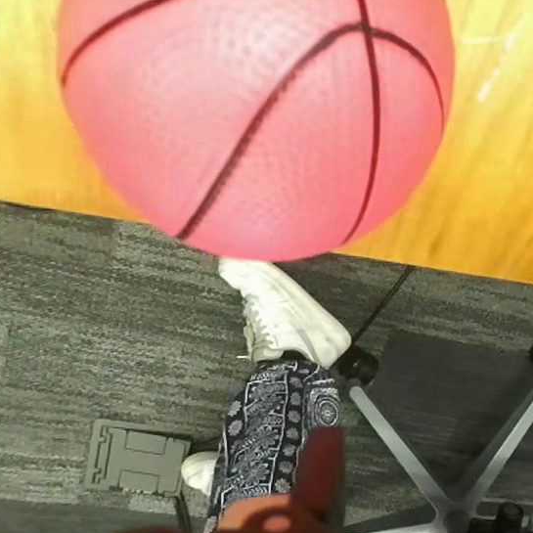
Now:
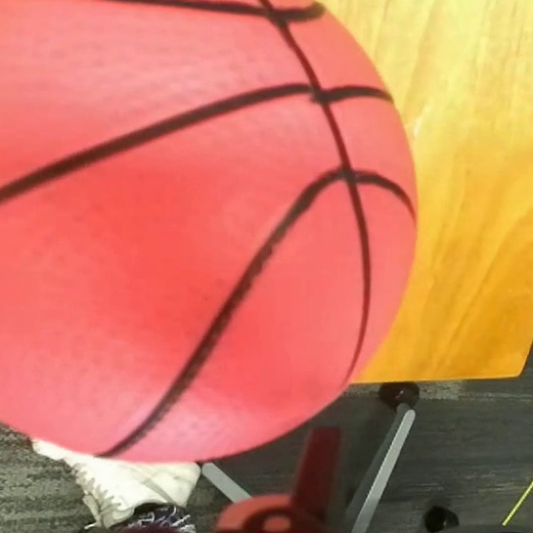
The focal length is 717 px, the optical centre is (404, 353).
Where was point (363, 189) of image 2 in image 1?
[378, 43]
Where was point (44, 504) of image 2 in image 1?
[215, 396]
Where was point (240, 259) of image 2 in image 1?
[272, 79]
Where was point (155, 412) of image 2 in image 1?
[211, 193]
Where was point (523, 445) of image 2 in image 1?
out of view
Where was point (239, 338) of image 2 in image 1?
[269, 142]
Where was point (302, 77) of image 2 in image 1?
out of view
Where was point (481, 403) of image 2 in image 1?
out of view
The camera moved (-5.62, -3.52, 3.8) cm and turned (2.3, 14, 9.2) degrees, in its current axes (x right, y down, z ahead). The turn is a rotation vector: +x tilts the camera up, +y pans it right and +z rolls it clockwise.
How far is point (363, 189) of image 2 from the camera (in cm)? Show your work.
Match in image 1: (378, 43)
Lens distortion: small
With the camera's turn undone = (378, 43) rotated by (-2.3, -14, -9.2) degrees = (150, 85)
Disparity in x = 150 − 363 = -213 px
Pixels from centre = 150 − 404 = -254 px
Depth = (focal length × move right − pixels from centre × move ahead) / disparity = (717 × (-5.62) − (-254) × 3.8) / (-213) = (-4029.54 − (-965.2)) / (-213) = -3064.34 / (-213) = 14.4 cm
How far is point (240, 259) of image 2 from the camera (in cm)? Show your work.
Match in image 1: (272, 79)
Lens distortion: small
With the camera's turn undone = (272, 79) rotated by (-2.3, -14, -9.2) degrees = (38, 130)
Disparity in x = 38 − 240 = -202 px
Pixels from centre = 38 − 404 = -366 px
Depth = (focal length × move right − pixels from centre × move ahead) / disparity = (717 × (-5.62) − (-366) × 3.8) / (-202) = (-4029.54 − (-1390.8)) / (-202) = -2638.74 / (-202) = 13.1 cm
